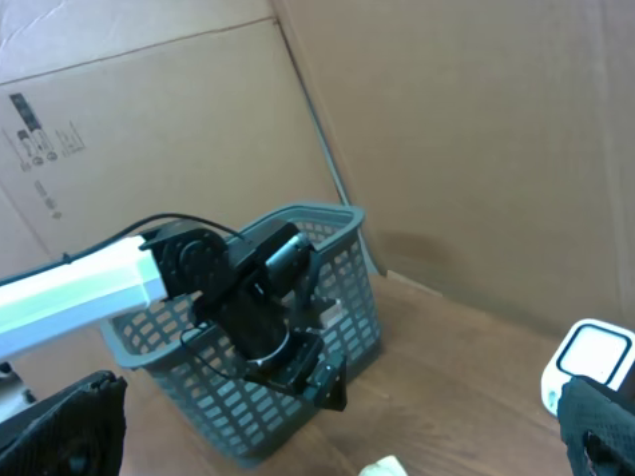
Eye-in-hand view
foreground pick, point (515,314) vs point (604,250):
Point (604,250).
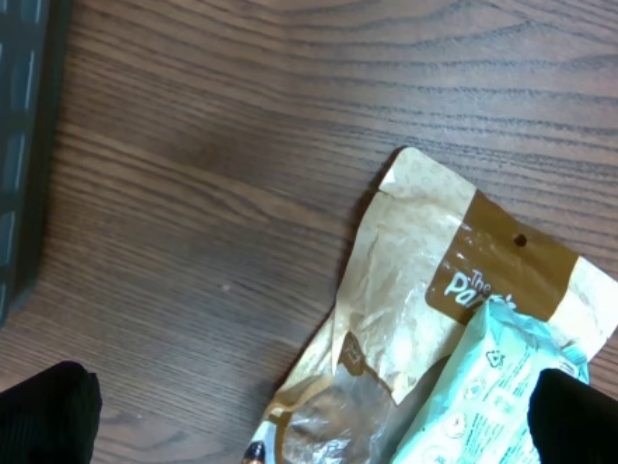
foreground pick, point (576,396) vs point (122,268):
Point (576,396).
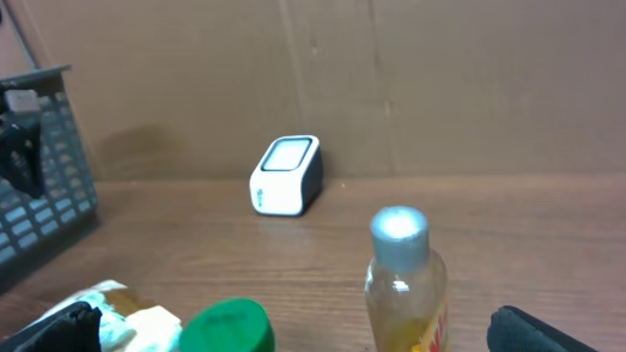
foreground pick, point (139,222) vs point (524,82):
Point (524,82).
